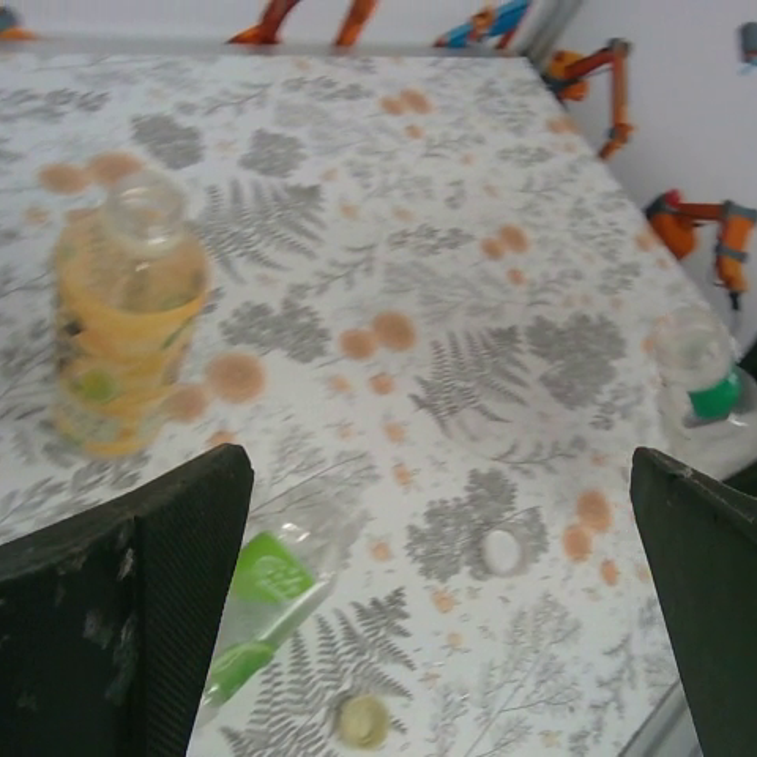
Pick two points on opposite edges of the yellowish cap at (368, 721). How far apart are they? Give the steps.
True size ≈ 3.5 cm
Edge pixels: (335, 721), (390, 721)
Apparent size = 390 − 335 = 55 px
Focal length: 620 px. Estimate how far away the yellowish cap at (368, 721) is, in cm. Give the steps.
Distance = focal length × true size / apparent size = 620 × 3.5 / 55 = 39.5 cm
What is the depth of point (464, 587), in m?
0.457
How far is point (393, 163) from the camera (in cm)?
64.3
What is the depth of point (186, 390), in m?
0.428
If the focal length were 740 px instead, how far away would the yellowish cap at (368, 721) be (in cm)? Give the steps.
Distance = focal length × true size / apparent size = 740 × 3.5 / 55 = 47.1 cm
